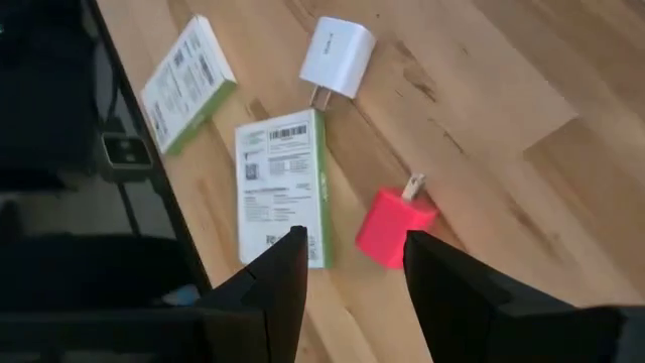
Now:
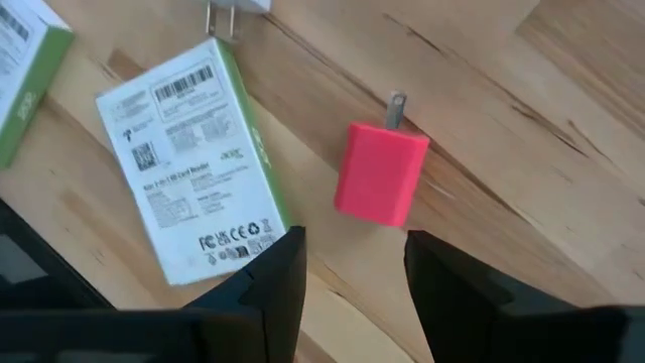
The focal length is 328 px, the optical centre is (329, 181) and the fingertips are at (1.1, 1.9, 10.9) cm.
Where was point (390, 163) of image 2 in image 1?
[395, 222]
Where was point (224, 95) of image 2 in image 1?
[309, 146]
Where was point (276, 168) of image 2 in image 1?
[330, 204]
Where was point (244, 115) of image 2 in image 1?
[317, 163]
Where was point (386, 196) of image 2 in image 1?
[388, 245]
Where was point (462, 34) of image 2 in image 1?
[482, 145]
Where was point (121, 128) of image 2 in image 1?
[243, 150]
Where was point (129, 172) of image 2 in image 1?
[239, 179]
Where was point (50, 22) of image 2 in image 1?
[226, 77]
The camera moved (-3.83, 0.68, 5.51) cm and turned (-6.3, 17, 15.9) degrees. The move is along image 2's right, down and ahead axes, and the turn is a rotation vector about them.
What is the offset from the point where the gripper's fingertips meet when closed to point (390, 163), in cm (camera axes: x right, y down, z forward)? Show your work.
Same point in image 1: (395, 222)
Lens distortion: small
Corrected for the turn = (395, 222) rotated by (6.3, -17, -15.9) degrees = (301, 180)
Parallax in x = 301 − 390 = -89 px
Pixels from centre = 301 − 329 = -28 px
Depth = (focal length × move right − pixels from centre × move ahead) / parallax = (328 × (-3.83) − (-28) × 5.51) / (-89) = (-1256.24 − (-154.28)) / (-89) = -1101.96 / (-89) = 12.4 cm
Right of the camera = (x − centre x) × depth / focal length = (390 − 329) × 12.4 / 328 = 2.3 cm
Down from the camera = (y − centre y) × depth / focal length = (163 − 181) × 12.4 / 328 = -0.7 cm
Offset = (right, down, depth) − fingertips = (2.3, -0.7, 12.4) − (1.1, 1.9, 10.9) = (1.2, -2.6, 1.5) cm
If I closed now, would that point be between the fingertips? no
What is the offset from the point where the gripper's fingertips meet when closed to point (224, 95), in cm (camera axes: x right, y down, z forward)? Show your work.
Same point in image 1: (309, 146)
Lens distortion: small
Corrected for the turn = (309, 146) rotated by (6.3, -17, -15.9) degrees = (191, 127)
Parallax in x = 191 − 224 = -33 px
Pixels from centre = 191 − 329 = -138 px
Depth = (focal length × move right − pixels from centre × move ahead) / parallax = (328 × (-3.83) − (-138) × 5.51) / (-33) = (-1256.24 − (-760.38)) / (-33) = -495.86 / (-33) = 15.0 cm
Right of the camera = (x − centre x) × depth / focal length = (224 − 329) × 15.0 / 328 = -4.8 cm
Down from the camera = (y − centre y) × depth / focal length = (95 − 181) × 15.0 / 328 = -3.9 cm
Offset = (right, down, depth) − fingertips = (-4.8, -3.9, 15.0) − (1.1, 1.9, 10.9) = (-5.9, -5.8, 4.1) cm
If I closed now, would that point be between the fingertips? no
